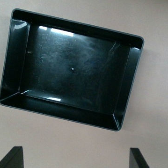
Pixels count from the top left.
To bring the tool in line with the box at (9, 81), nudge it left.
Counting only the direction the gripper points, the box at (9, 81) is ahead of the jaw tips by thirty-three centimetres.
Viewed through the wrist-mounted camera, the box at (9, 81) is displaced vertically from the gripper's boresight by four centimetres up.
